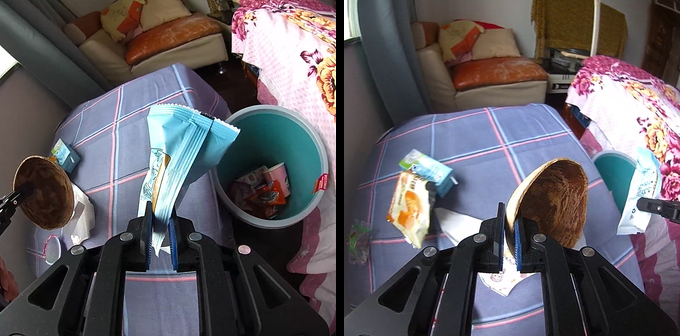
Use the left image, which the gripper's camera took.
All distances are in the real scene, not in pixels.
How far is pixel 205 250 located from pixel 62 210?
0.680 feet

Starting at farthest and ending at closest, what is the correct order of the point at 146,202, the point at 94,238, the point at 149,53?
1. the point at 149,53
2. the point at 94,238
3. the point at 146,202

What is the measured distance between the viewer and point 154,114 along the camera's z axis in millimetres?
94

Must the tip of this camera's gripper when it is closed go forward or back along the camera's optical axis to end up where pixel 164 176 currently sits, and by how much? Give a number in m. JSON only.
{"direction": "back", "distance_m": 0.030}

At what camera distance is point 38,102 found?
1.876 feet

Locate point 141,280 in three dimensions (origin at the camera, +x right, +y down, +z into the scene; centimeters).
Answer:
(-3.4, 15.6, 17.9)

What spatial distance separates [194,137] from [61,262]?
95 mm

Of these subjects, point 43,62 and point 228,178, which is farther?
point 43,62

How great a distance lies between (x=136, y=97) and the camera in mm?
358

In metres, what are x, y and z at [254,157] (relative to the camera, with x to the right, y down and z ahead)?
(0.244, -0.029, 0.402)

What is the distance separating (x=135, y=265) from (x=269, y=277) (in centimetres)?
6.2

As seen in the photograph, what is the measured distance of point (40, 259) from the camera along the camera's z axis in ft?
0.917

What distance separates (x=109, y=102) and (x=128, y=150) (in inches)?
8.63

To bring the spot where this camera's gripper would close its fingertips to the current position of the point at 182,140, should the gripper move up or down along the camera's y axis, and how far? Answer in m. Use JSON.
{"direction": "up", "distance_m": 0.052}

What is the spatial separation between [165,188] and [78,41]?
43.83 inches

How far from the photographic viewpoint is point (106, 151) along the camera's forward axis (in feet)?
1.036

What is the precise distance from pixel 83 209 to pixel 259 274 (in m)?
0.291

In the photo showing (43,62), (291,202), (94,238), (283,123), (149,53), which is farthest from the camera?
(149,53)

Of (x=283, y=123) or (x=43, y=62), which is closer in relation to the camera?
(x=283, y=123)

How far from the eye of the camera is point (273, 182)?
33.3 cm

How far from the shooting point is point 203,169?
10.1cm

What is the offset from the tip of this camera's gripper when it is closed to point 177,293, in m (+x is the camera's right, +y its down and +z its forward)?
(0.019, 0.122, 0.025)

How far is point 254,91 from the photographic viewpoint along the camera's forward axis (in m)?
0.808

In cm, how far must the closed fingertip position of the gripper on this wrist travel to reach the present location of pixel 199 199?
8.2

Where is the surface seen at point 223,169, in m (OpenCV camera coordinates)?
(0.119, 0.003, 0.326)

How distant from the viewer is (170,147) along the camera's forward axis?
3.73 inches

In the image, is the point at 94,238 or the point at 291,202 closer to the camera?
the point at 94,238
